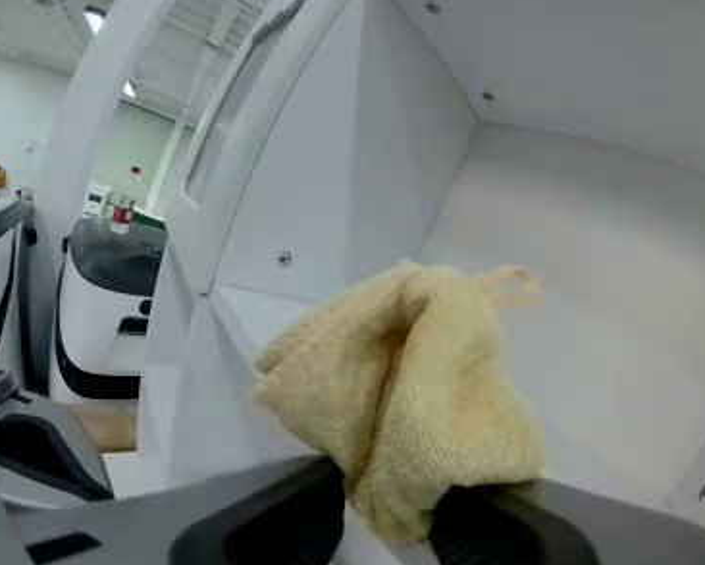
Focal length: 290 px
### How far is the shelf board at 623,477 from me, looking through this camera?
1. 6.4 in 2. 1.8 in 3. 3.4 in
1.

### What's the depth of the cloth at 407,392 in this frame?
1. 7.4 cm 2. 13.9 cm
1.

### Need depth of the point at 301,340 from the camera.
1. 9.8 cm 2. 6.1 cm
1.

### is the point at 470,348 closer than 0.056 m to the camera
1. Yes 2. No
2.

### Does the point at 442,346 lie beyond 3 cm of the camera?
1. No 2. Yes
2.

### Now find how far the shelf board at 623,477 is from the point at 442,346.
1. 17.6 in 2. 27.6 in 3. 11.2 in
3.

